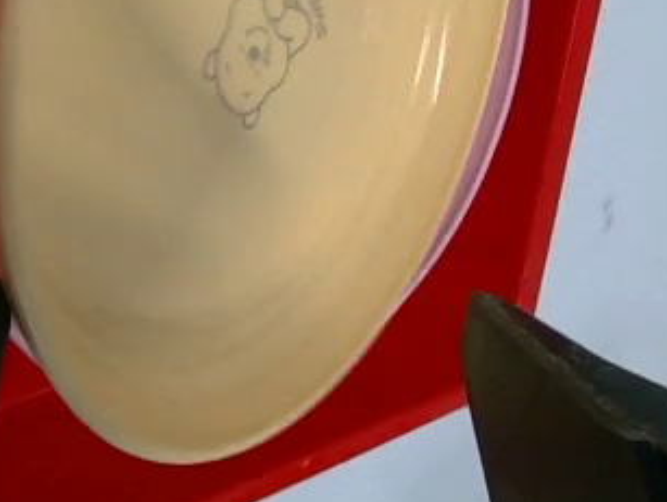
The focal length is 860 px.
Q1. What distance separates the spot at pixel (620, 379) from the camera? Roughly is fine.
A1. 104 mm

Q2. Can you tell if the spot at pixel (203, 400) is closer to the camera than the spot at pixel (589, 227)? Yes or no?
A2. Yes

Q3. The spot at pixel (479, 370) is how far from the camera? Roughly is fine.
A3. 138 mm

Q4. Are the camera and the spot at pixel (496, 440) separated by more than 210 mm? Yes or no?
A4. No

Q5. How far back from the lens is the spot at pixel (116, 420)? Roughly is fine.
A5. 190 mm

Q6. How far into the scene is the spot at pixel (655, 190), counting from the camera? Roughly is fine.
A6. 528 mm

